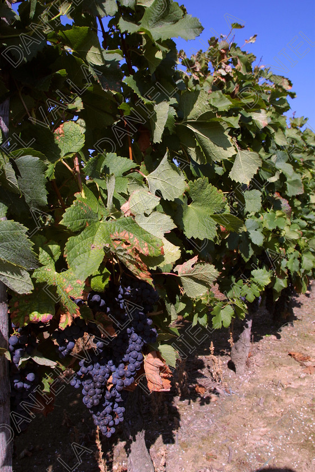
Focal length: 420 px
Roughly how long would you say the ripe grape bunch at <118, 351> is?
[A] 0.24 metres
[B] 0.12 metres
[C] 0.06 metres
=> A
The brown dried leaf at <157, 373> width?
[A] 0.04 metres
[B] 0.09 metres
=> A
